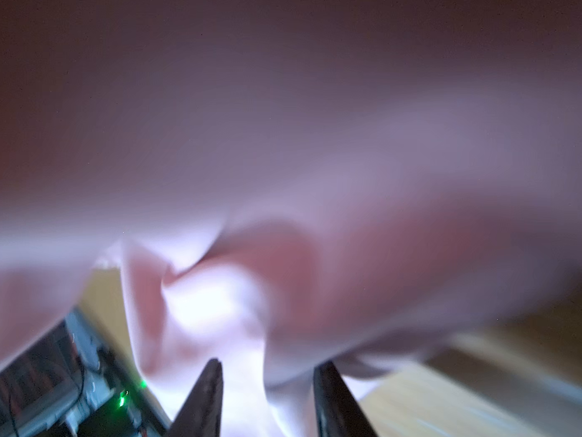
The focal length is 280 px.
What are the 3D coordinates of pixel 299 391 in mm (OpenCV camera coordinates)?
(3, 57, 101)

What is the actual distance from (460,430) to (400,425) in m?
0.021

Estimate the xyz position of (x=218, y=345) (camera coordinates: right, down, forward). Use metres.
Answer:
(-0.032, 0.052, 0.122)

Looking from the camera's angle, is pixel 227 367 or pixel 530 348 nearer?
pixel 530 348

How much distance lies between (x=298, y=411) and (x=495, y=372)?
0.210 ft

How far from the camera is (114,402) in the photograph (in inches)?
14.21

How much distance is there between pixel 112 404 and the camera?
36.0 cm

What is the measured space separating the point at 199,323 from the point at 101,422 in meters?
0.351

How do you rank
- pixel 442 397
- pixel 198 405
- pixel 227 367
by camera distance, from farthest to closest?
1. pixel 227 367
2. pixel 442 397
3. pixel 198 405

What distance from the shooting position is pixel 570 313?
70mm

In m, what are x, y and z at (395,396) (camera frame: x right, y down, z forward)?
(0.037, 0.060, 0.106)

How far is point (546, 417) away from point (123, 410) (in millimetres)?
443

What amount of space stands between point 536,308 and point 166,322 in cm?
14.1

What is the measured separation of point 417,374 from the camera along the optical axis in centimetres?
9.7

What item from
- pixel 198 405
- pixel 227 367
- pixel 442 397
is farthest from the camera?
pixel 227 367

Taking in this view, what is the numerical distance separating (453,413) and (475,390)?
0.043ft

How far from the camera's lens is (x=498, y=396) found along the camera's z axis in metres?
0.085

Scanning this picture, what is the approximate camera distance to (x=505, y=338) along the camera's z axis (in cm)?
7.9

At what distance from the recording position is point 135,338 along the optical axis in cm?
14.3

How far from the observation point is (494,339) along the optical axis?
80mm

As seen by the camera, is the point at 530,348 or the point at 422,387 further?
the point at 422,387

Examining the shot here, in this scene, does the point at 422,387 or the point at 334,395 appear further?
the point at 422,387

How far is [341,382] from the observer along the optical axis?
0.259 feet
